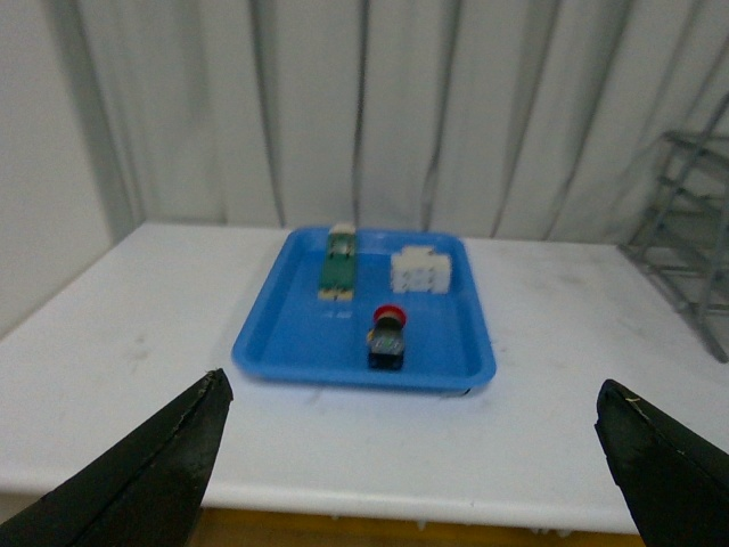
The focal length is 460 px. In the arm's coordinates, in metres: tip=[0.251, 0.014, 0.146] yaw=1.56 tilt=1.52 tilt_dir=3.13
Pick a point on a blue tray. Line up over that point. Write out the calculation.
Blue tray: at (285, 342)
Where the gripper would land: below the image
Error right in the image ≈ -0.083 m
Error up in the image ≈ 0.321 m
Image right, in the arm's axes = (cos(yaw), sin(yaw)) = (cos(1.56), sin(1.56)) = (0.011, 1.000)
Image up, in the arm's axes = (-sin(yaw), cos(yaw)) = (-1.000, 0.011)
Move = error right × image right + error up × image up = -0.083 × (0.011, 1.000) + 0.321 × (-1.000, 0.011) = (-0.322, -0.079) m
Target = tip + move = (0.251, 0.014) + (-0.322, -0.079) = (-0.071, -0.065) m
Length of the move = √((-0.322)² + (-0.079)²) = 0.332 m
Lined up already (within 0.02 m)? 0.332 ≥ 0.02, so no
